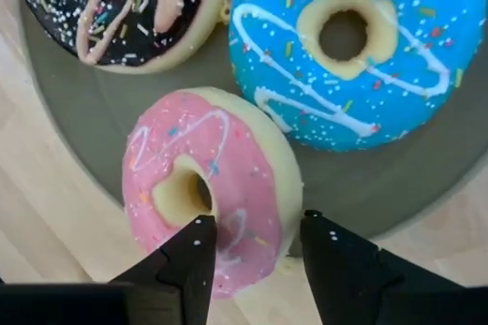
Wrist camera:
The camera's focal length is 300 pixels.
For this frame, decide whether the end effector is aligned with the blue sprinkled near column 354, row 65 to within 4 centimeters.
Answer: No.
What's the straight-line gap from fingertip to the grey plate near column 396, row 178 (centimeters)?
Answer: Approx. 6.4 centimeters.
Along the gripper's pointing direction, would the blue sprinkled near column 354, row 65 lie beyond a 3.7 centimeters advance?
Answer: No.
